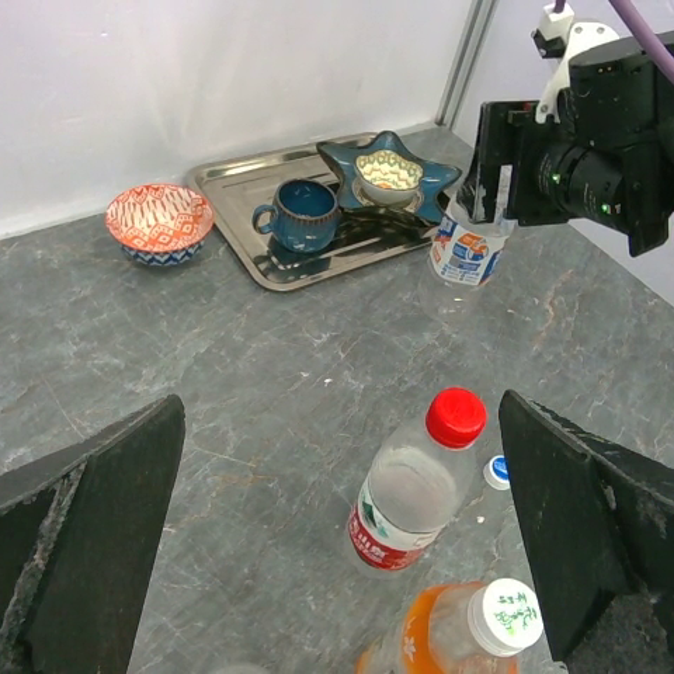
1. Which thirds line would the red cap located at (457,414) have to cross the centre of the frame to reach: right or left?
left
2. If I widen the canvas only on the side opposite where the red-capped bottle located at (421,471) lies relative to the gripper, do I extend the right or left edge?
left
